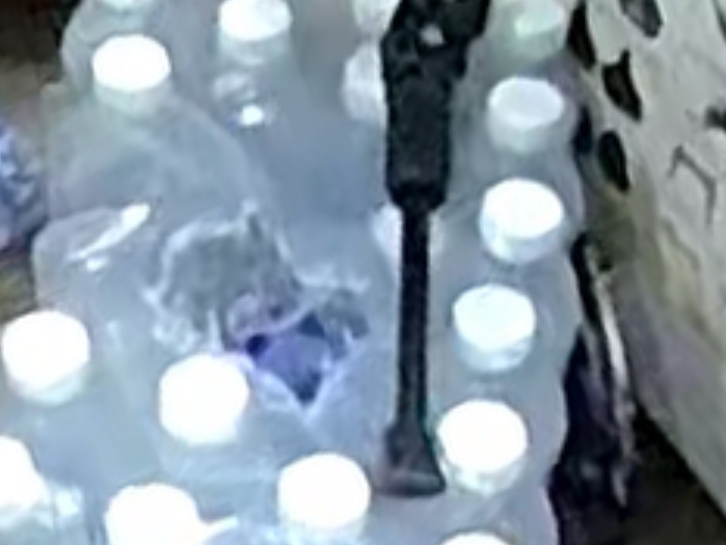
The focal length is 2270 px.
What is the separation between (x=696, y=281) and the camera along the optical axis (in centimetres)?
101.7

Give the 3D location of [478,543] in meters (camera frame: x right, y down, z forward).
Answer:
(0.041, 0.095, 0.797)

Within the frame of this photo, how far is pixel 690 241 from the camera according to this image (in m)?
1.011

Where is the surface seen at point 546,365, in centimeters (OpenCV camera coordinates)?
(7.3, 3.7, 89.9)

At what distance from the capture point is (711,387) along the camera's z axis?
1036 millimetres

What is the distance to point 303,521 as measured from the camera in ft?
2.672

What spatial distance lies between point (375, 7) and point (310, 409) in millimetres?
240

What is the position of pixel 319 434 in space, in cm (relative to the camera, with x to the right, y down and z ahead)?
(-1.6, 6.0, 83.9)

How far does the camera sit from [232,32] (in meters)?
0.985

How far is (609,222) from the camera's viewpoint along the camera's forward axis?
1.068m

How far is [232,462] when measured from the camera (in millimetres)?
830

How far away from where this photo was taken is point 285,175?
0.949 metres

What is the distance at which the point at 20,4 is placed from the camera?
47.89 inches
